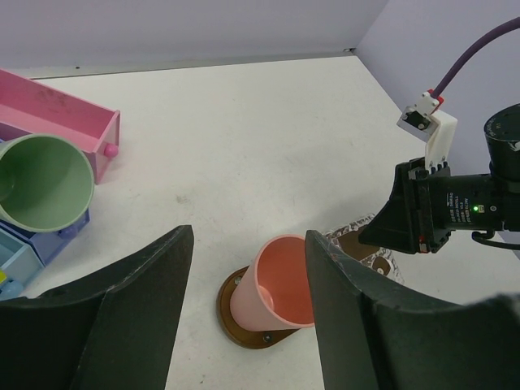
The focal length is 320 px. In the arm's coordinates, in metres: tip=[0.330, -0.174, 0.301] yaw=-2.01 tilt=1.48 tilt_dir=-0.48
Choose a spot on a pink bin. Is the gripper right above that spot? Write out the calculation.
Pink bin: pixel (33, 109)
Going straight down, the gripper lands at: (169, 337)
Gap right in the image ≈ -0.233 m
Gap up in the image ≈ 0.273 m
Image right, in the arm's axes = (cos(yaw), sin(yaw)) = (cos(-2.01), sin(-2.01)) = (-0.425, -0.905)
Image up, in the arm's axes = (-sin(yaw), cos(yaw)) = (0.905, -0.425)
Move = gap right × image right + gap up × image up = -0.233 × (-0.425, -0.905) + 0.273 × (0.905, -0.425) = (0.346, 0.095) m
Target = tip + move = (0.330, -0.174) + (0.346, 0.095) = (0.676, -0.079) m
Distance to move = √(0.346² + 0.095²) = 0.359 m
Lined up (within 0.02 m)? 0.359 ≥ 0.02, so no
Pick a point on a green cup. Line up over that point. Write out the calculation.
Green cup: pixel (45, 174)
Going straight down, the gripper lands at: (169, 337)
Gap right in the image ≈ -0.160 m
Gap up in the image ≈ 0.132 m
Image right, in the arm's axes = (cos(yaw), sin(yaw)) = (cos(-2.01), sin(-2.01)) = (-0.425, -0.905)
Image up, in the arm's axes = (-sin(yaw), cos(yaw)) = (0.905, -0.425)
Move = gap right × image right + gap up × image up = -0.160 × (-0.425, -0.905) + 0.132 × (0.905, -0.425) = (0.187, 0.089) m
Target = tip + move = (0.330, -0.174) + (0.187, 0.089) = (0.517, -0.085) m
Distance to move = √(0.187² + 0.089²) = 0.207 m
Lined up before the move (within 0.02 m)? 0.207 ≥ 0.02, so no
